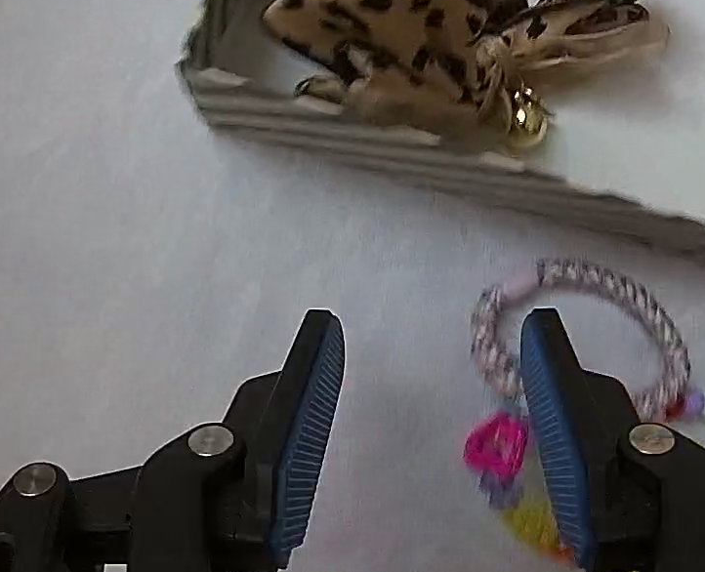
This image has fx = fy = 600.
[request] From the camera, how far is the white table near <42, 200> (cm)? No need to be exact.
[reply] Close to 15 cm.
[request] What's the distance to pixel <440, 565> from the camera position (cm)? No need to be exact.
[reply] Around 16 cm.
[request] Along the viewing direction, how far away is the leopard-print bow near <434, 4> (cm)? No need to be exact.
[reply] Somewhere near 11 cm.
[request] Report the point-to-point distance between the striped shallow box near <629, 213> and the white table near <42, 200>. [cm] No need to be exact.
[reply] ~16 cm
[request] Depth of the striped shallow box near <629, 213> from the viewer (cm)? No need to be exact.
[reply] Estimated at 14 cm.
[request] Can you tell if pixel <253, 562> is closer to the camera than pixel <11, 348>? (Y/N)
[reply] Y
